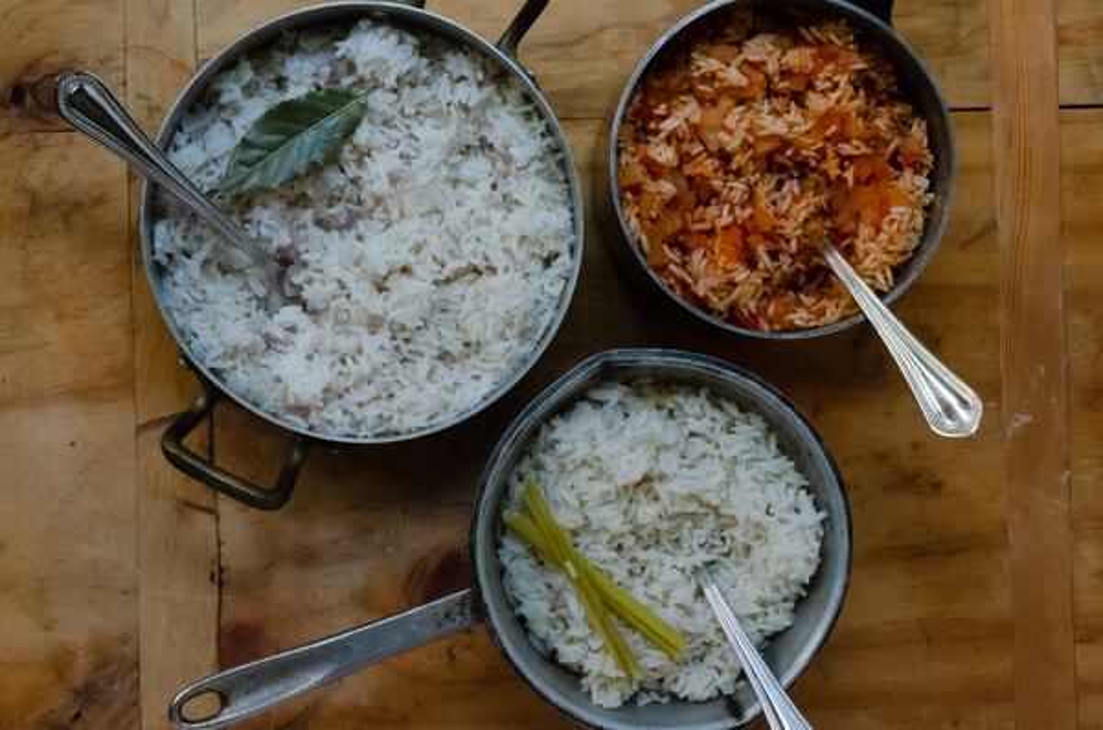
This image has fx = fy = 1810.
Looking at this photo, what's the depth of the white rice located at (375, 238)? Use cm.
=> The depth is 84.1 centimetres.
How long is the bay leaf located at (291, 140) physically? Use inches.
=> I'd say 3.1 inches.
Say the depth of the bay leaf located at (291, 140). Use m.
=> Close to 0.823 metres.
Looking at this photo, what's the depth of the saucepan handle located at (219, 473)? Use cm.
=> 81.5 centimetres, roughly.
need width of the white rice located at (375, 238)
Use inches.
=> Close to 7.5 inches.
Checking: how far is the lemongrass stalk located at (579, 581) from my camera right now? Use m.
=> Around 0.836 metres.
